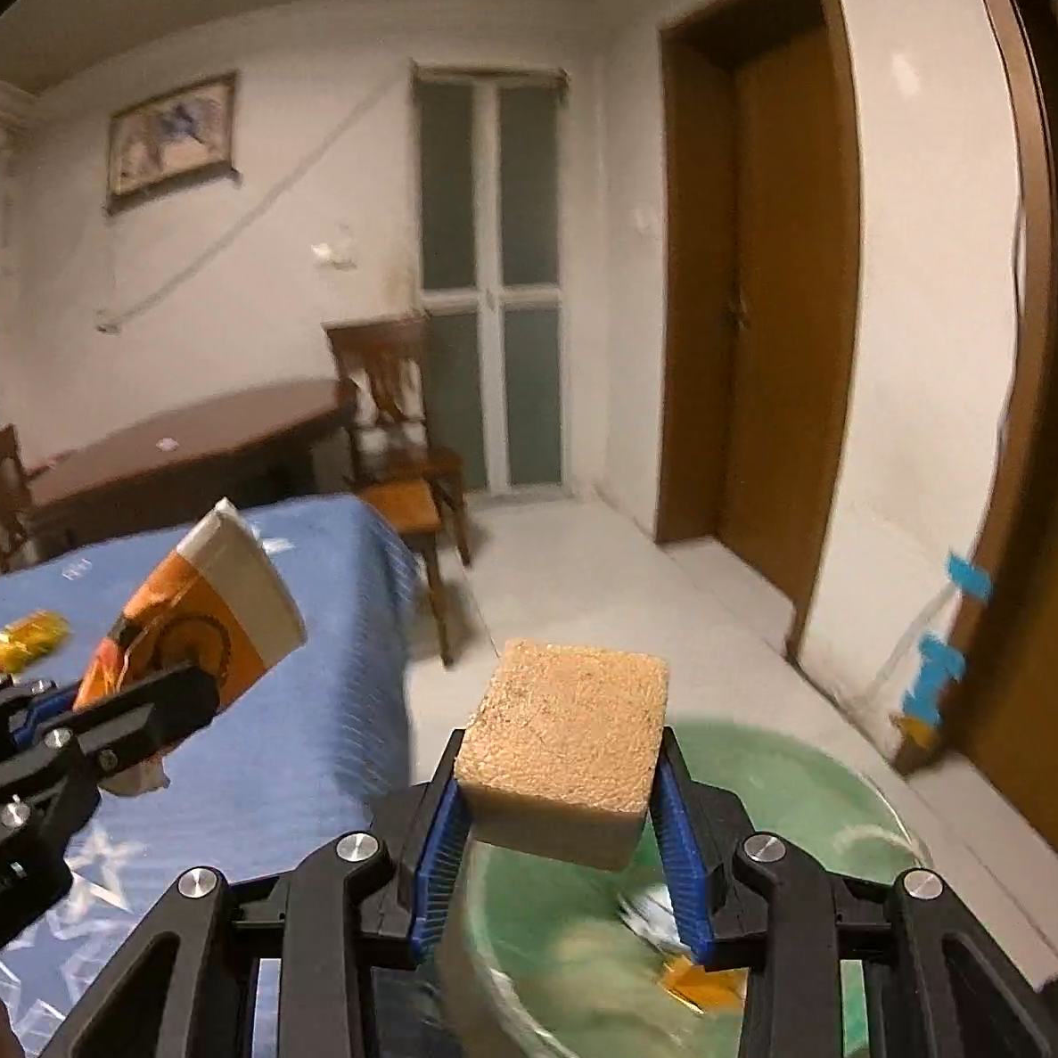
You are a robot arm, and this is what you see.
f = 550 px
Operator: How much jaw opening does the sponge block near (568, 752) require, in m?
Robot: 0.037 m
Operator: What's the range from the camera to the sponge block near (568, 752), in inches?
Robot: 4.0 in or so.
